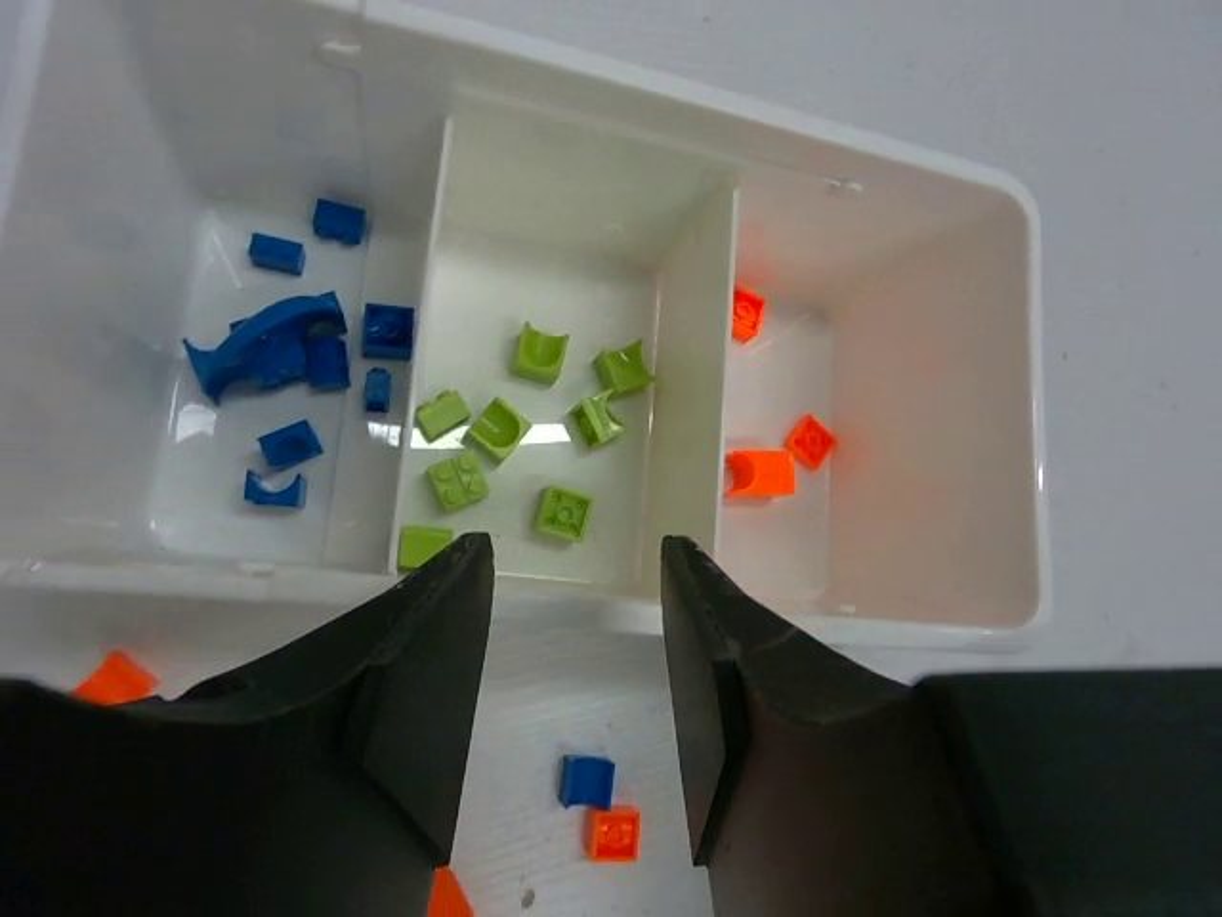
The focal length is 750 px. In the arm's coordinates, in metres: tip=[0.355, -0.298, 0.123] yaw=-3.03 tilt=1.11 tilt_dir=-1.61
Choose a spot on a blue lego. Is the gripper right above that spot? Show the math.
Blue lego: pixel (587, 778)
Spot straight below the gripper: (505, 580)
Offset right in the picture ≈ 0.029 m
Offset up in the picture ≈ -0.066 m
Picture right, in the arm's axes = (cos(yaw), sin(yaw)) = (cos(-3.03), sin(-3.03)) = (-0.994, -0.111)
Picture up, in the arm's axes = (-sin(yaw), cos(yaw)) = (0.111, -0.994)
Move = offset right × picture right + offset up × picture up = 0.029 × (-0.994, -0.111) + (-0.066) × (0.111, -0.994) = (-0.036, 0.062) m
Target = tip + move = (0.355, -0.298) + (-0.036, 0.062) = (0.319, -0.236) m
Length of the move = √((-0.036)² + 0.062²) = 0.072 m
Lined up (within 0.02 m)? 0.072 ≥ 0.02, so no
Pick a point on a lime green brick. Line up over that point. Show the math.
Lime green brick: pixel (461, 486)
Spot straight below the gripper: (505, 580)
Offset right in the picture ≈ -0.017 m
Offset up in the picture ≈ 0.029 m
Picture right, in the arm's axes = (cos(yaw), sin(yaw)) = (cos(-3.03), sin(-3.03)) = (-0.994, -0.111)
Picture up, in the arm's axes = (-sin(yaw), cos(yaw)) = (0.111, -0.994)
Move = offset right × picture right + offset up × picture up = -0.017 × (-0.994, -0.111) + 0.029 × (0.111, -0.994) = (0.020, -0.027) m
Target = tip + move = (0.355, -0.298) + (0.020, -0.027) = (0.375, -0.325) m
Length of the move = √(0.020² + (-0.027)²) = 0.034 m
Lined up before the move (within 0.02 m)? 0.034 ≥ 0.02, so no
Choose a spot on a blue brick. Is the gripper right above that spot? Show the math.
Blue brick: pixel (270, 253)
Spot straight below the gripper: (505, 580)
Offset right in the picture ≈ -0.081 m
Offset up in the picture ≈ 0.103 m
Picture right, in the arm's axes = (cos(yaw), sin(yaw)) = (cos(-3.03), sin(-3.03)) = (-0.994, -0.111)
Picture up, in the arm's axes = (-sin(yaw), cos(yaw)) = (0.111, -0.994)
Move = offset right × picture right + offset up × picture up = -0.081 × (-0.994, -0.111) + 0.103 × (0.111, -0.994) = (0.092, -0.093) m
Target = tip + move = (0.355, -0.298) + (0.092, -0.093) = (0.447, -0.391) m
Length of the move = √(0.092² + (-0.093)²) = 0.131 m
Lined up (within 0.02 m)? 0.131 ≥ 0.02, so no
